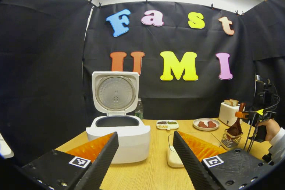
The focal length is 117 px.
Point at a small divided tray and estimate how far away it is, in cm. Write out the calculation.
Pixel: (167, 125)
Edges: (155, 125), (179, 125)
Size in pixels = 179 - 155 = 24 px
Real size ~ 16.3 cm
Depth = focal length * real size / size in pixels = 117 * 16.3 / 24 = 79.5 cm
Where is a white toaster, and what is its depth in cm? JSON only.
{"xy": [228, 113], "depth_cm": 68.1}
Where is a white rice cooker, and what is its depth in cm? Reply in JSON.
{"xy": [121, 136], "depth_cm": 32.4}
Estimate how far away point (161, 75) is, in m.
1.028
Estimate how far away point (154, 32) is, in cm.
103.3
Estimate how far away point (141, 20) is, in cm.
103.0
